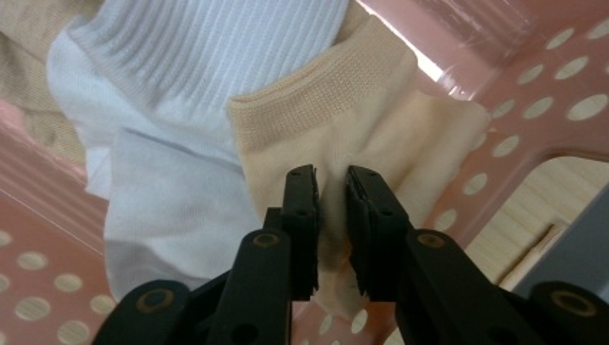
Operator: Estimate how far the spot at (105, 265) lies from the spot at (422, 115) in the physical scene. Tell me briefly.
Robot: 13.5 cm or so.
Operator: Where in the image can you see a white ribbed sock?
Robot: (194, 65)
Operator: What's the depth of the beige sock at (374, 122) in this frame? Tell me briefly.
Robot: Somewhere near 10.8 cm.
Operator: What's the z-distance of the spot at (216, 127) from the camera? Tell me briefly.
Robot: Approximately 10.9 cm.
